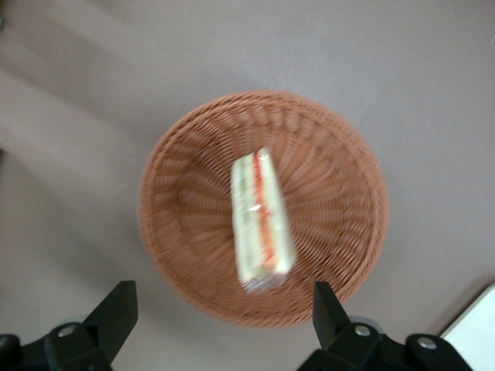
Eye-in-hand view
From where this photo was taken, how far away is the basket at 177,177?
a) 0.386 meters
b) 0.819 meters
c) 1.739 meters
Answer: a) 0.386 meters
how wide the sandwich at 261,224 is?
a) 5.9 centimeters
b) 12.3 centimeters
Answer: a) 5.9 centimeters
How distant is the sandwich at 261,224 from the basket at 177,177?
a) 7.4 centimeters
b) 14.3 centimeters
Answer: b) 14.3 centimeters
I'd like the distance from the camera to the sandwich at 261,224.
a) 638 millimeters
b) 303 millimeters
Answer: b) 303 millimeters
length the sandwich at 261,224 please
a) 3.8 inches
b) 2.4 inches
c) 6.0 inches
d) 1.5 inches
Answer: c) 6.0 inches
